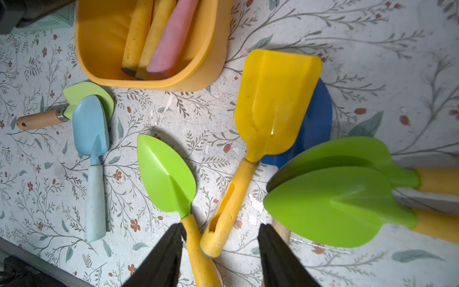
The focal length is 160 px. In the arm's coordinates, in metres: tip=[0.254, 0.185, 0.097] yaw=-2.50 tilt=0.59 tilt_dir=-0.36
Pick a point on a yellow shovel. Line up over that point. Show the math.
Yellow shovel: at (279, 76)
Where the gripper would land: (250, 190)
Error right in the image ≈ 0.031 m
Error up in the image ≈ 0.108 m
Image right, in the arm's axes = (cos(yaw), sin(yaw)) = (cos(-2.50), sin(-2.50)) = (-0.801, -0.598)
Image up, in the arm's axes = (-sin(yaw), cos(yaw)) = (0.598, -0.801)
Move = error right · image right + error up · image up = 0.031 · (-0.801, -0.598) + 0.108 · (0.598, -0.801) = (0.040, -0.105) m
Target = tip + move = (0.254, 0.185) + (0.040, -0.105) = (0.294, 0.080) m
Length of the move = √(0.040² + (-0.105)²) = 0.112 m
Lined up before the move (within 0.02 m)? 0.112 ≥ 0.02, so no
